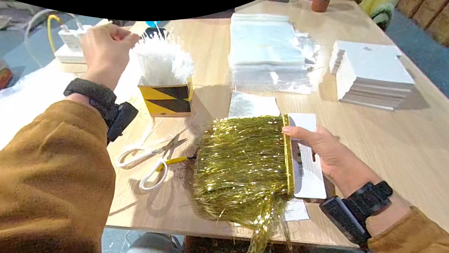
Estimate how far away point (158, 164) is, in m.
0.397
